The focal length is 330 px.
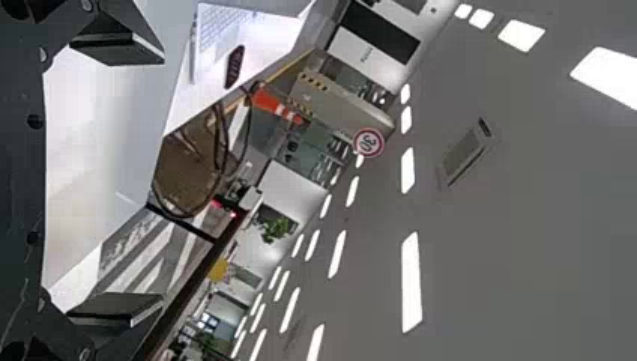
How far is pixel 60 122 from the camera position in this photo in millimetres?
323

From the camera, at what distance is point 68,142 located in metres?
0.350

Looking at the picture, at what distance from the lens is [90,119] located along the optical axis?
366mm

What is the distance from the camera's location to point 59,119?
320mm

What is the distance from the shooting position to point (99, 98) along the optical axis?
362 mm

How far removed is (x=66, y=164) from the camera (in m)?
0.368

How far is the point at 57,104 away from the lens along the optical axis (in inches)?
12.08
